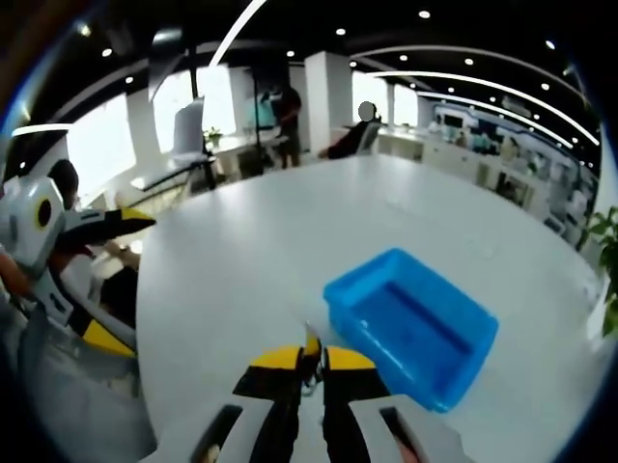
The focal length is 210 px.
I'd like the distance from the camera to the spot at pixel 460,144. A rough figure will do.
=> 107 inches.
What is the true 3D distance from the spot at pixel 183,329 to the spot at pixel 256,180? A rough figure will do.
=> 23 inches.
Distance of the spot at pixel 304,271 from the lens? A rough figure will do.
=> 12 inches.
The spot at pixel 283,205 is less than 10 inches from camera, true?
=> No.
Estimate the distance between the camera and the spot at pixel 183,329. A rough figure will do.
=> 8 inches.
